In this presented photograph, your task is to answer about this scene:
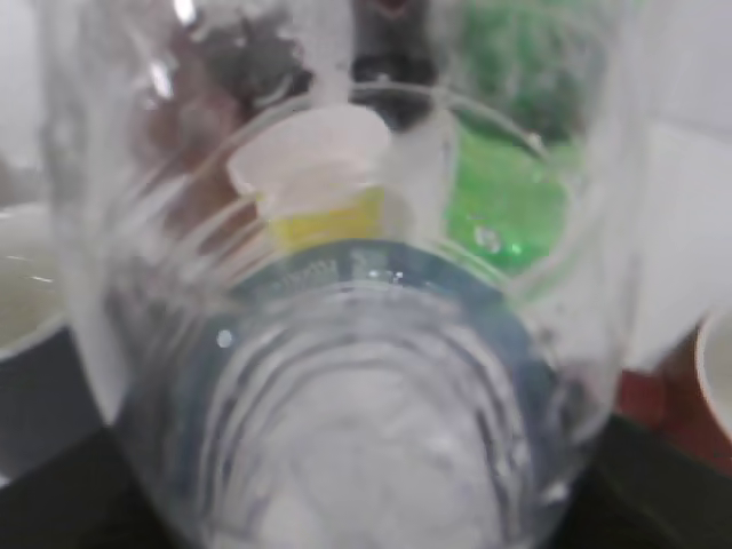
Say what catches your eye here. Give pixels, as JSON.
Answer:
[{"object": "cestbon", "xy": [366, 378]}]

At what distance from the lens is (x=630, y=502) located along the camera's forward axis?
2.43 inches

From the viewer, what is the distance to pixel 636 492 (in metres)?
0.064

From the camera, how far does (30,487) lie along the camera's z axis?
67 millimetres

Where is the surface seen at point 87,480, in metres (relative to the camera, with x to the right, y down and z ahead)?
(-0.034, 0.027, 0.068)

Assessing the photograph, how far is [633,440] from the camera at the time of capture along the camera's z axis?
77 mm

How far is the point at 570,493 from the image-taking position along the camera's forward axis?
0.069 meters

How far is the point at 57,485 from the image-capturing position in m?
0.067

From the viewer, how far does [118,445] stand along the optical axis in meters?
0.076

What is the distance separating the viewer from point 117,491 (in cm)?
6.5

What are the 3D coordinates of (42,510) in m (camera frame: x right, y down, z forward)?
(-0.035, 0.028, 0.061)
